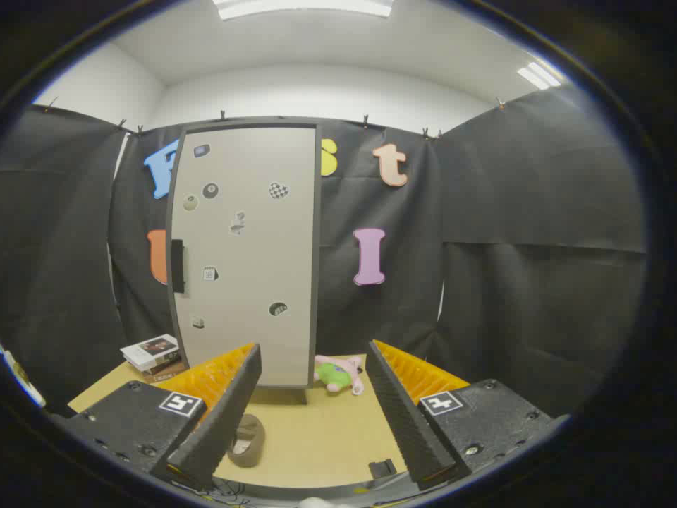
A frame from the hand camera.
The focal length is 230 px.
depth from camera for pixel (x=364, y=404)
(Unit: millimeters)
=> Estimated at 597mm.
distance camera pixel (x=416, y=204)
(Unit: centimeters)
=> Maybe 119.9cm.
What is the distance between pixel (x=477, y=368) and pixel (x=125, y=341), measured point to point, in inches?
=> Roughly 74.7in in a straight line.
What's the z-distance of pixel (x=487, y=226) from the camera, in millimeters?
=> 932mm from the camera.
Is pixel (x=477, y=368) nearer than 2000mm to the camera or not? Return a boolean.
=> true
